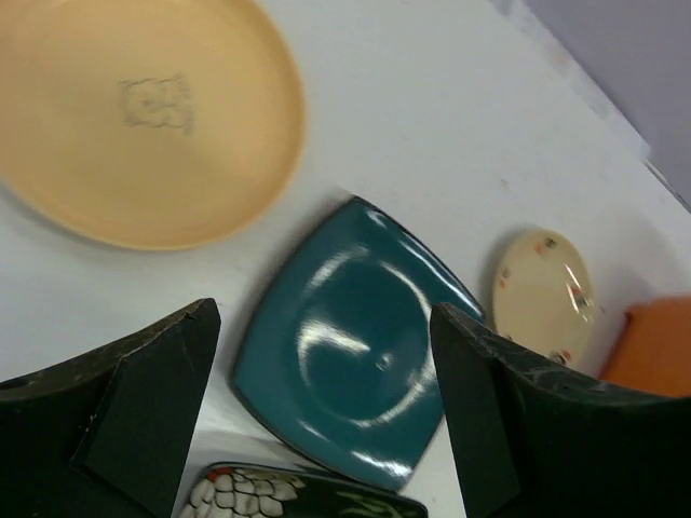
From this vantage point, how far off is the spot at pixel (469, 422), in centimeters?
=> 10.5 cm
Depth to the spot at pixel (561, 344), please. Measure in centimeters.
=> 44.5 cm
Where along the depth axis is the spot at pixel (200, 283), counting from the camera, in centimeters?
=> 29.1 cm
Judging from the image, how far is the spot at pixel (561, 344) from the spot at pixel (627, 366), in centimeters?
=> 7.7 cm
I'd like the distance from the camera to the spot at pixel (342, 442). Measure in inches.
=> 12.2 in
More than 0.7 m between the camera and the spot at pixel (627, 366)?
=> No
